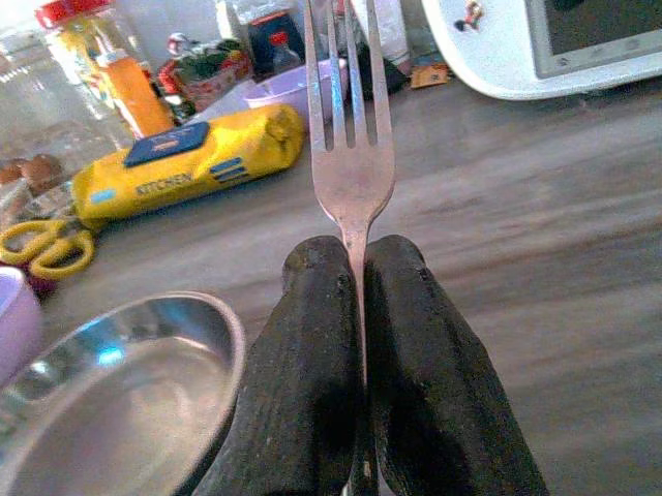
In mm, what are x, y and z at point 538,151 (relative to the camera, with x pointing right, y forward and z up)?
(152, 307, 67)

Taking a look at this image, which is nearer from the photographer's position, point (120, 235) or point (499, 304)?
point (499, 304)

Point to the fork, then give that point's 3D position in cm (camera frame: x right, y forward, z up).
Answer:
(354, 181), at (0.6, 11.6, 1.7)

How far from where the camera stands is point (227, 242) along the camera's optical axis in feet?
1.128

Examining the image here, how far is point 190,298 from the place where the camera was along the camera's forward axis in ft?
0.767

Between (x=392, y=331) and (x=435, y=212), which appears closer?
(x=392, y=331)

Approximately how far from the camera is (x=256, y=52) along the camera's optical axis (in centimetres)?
58.8

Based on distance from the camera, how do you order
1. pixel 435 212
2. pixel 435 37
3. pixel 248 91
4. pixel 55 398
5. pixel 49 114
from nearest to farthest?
pixel 55 398 < pixel 435 212 < pixel 435 37 < pixel 248 91 < pixel 49 114

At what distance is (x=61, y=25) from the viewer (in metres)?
0.596

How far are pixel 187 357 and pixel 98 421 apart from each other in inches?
2.11

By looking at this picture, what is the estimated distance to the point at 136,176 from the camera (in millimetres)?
413

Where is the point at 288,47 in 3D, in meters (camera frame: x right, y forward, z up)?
(-0.060, 0.587, 0.275)

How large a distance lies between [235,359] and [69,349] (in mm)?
121

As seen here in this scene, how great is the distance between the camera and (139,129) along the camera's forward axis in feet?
1.783

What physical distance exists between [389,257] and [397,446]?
36 millimetres

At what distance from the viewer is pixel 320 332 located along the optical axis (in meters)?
0.064

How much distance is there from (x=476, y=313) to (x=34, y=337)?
0.248m

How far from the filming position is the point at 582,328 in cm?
17.5
